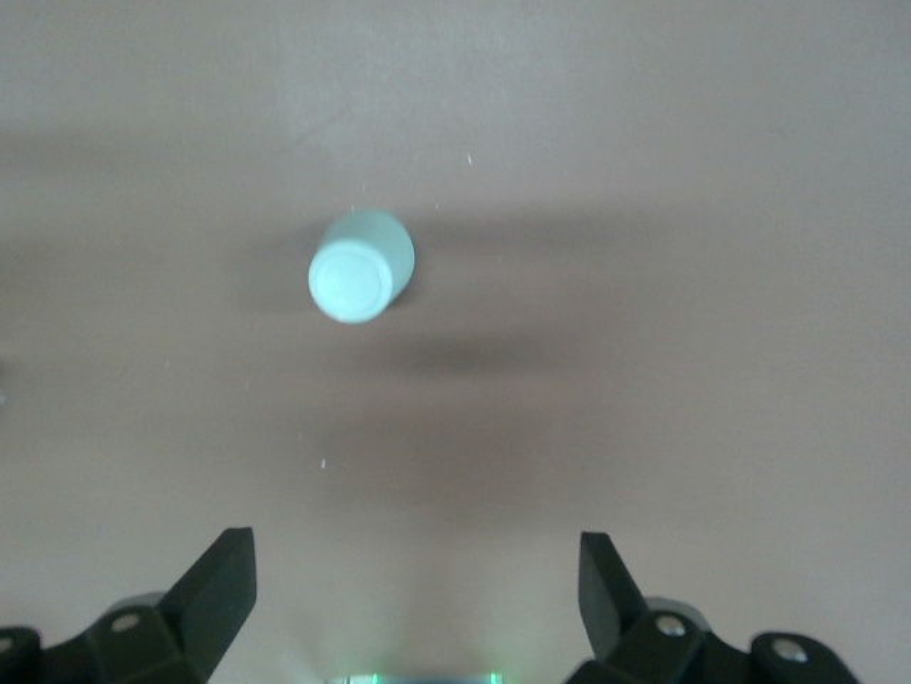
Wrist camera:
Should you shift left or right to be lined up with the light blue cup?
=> Left
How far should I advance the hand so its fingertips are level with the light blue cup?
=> About 21.0 centimetres
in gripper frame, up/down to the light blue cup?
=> Up: 8.7 centimetres
